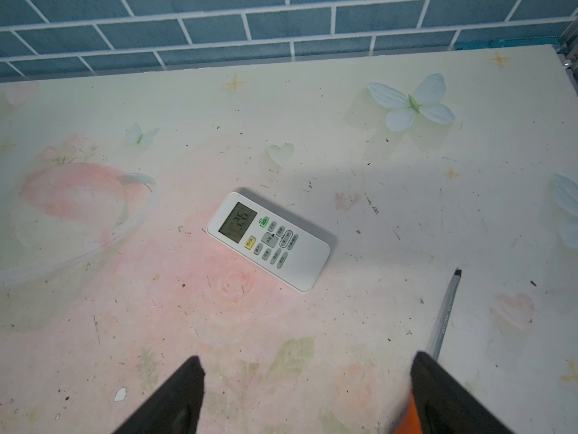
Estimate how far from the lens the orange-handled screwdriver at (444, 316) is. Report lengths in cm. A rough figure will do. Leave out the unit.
23

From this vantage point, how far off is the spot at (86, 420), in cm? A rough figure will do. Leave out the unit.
24

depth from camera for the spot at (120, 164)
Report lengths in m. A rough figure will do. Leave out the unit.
0.34

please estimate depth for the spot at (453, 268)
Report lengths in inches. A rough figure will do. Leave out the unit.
10

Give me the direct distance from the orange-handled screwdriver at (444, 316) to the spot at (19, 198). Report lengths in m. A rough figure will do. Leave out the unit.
0.52

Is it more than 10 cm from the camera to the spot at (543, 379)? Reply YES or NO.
YES

